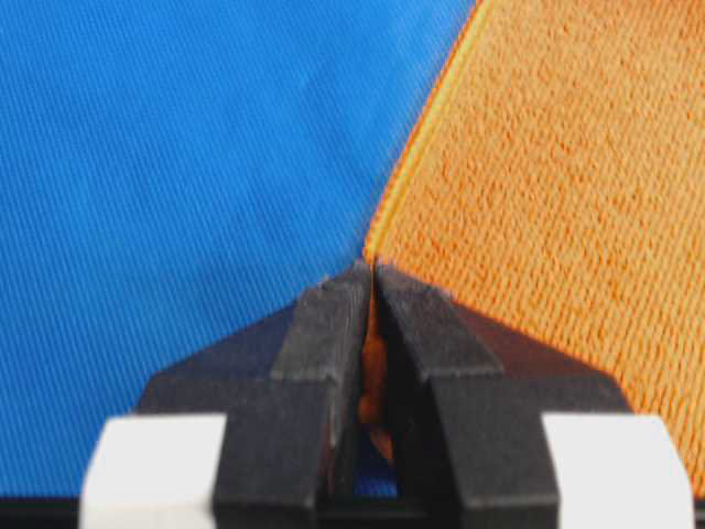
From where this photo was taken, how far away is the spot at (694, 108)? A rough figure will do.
~7 inches

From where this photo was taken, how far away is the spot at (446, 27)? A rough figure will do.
~7 inches

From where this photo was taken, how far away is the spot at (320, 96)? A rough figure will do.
~7 inches

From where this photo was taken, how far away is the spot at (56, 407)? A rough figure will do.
~6 inches

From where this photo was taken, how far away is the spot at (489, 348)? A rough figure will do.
~4 inches

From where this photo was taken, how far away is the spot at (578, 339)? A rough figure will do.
~6 inches

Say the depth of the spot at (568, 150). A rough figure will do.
~7 inches

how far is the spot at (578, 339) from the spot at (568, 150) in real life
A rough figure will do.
~2 inches

